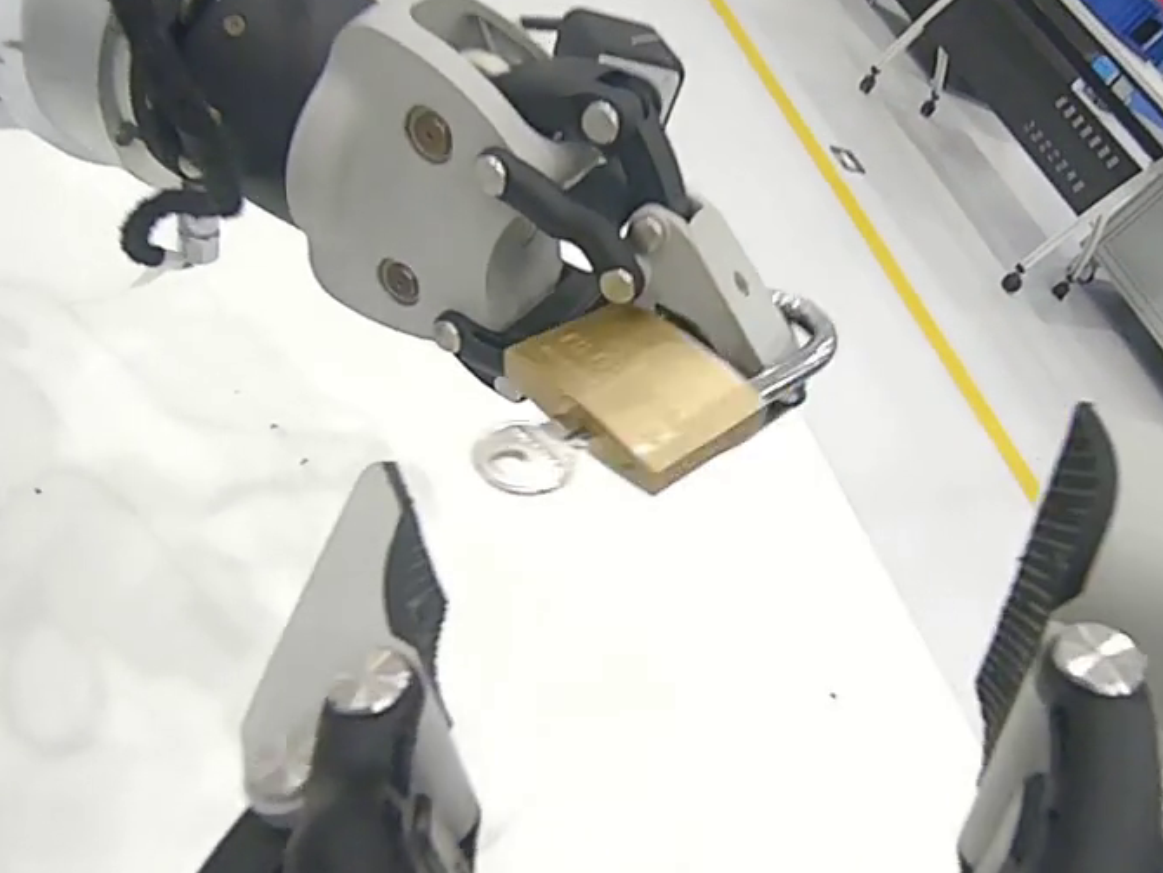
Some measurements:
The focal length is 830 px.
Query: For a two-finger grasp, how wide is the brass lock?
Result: About 33 mm.
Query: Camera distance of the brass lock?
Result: About 174 mm.
